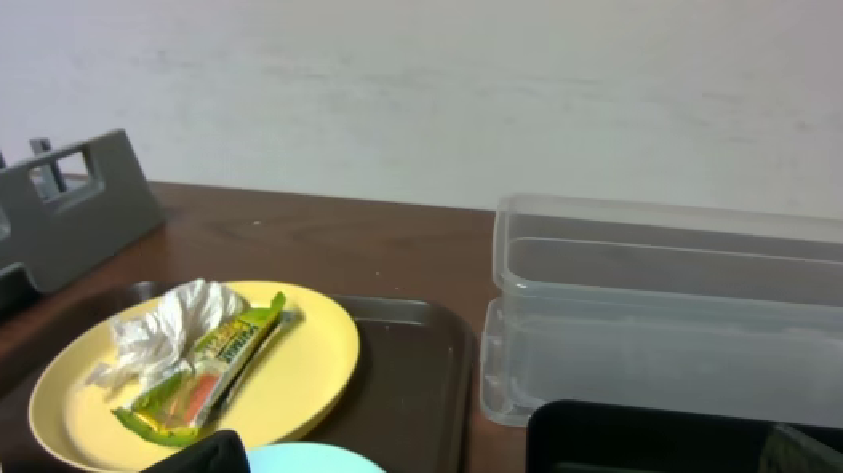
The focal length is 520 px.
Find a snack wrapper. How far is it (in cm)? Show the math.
Location: (165, 414)
Endpoints: (141, 435), (279, 321)
Size in pixels = sqrt((279 - 141)**2 + (435 - 321)**2) = 179 px
Actual size ~ 11.3 cm
Depth = focal length * actual size / size in pixels = 520 * 11.3 / 179 = 32.8 cm
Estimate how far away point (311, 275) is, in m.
0.467
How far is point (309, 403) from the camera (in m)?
0.321
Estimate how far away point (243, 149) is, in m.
0.605
